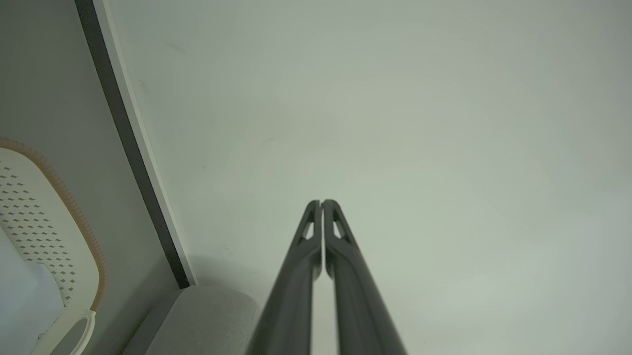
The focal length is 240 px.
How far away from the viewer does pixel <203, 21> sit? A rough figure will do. The camera is 48 centimeters from pixel <203, 21>.
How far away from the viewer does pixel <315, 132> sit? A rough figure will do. Around 58 centimeters.
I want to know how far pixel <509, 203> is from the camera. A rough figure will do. About 66 centimeters.
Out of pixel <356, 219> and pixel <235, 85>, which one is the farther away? Pixel <356, 219>.
